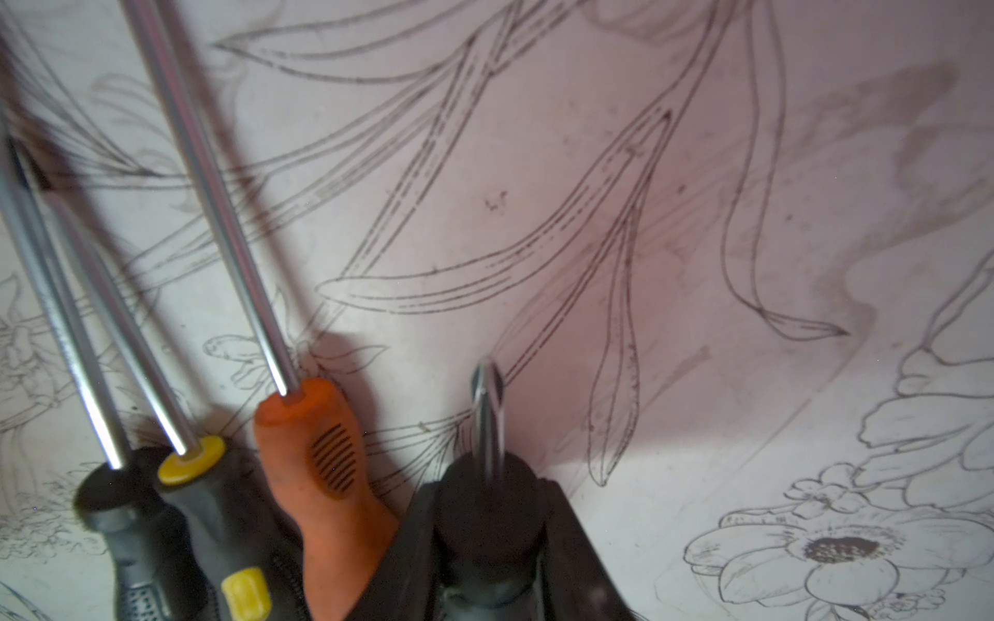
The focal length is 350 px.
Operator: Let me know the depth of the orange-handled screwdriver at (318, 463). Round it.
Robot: ~3 in
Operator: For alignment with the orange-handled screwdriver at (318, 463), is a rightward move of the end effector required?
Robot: nope
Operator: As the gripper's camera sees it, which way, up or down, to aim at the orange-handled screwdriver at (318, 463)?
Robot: up
